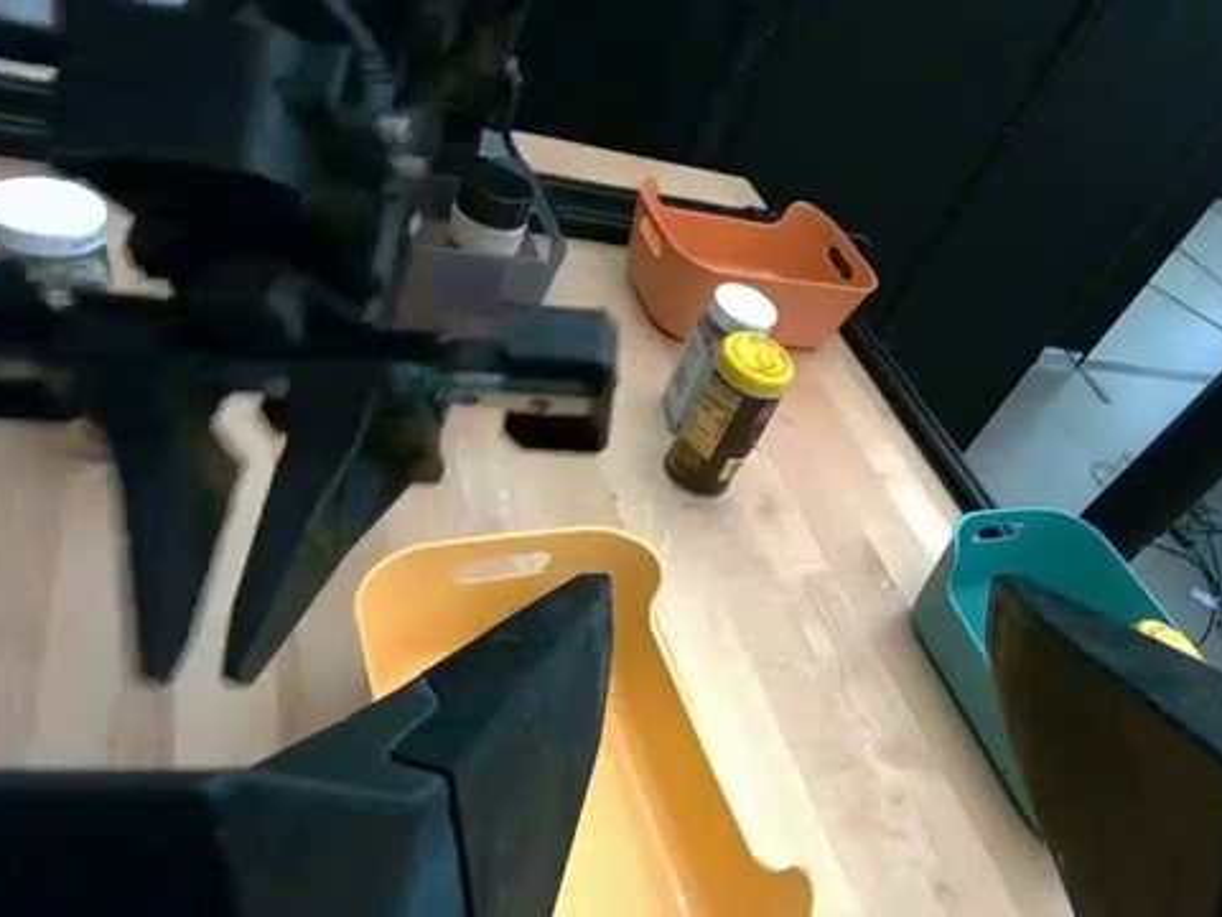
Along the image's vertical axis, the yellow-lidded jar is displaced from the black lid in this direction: down.
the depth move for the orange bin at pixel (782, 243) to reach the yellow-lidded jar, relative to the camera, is closer
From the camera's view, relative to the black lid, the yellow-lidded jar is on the right.
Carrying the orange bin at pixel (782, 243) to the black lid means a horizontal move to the left in the frame.
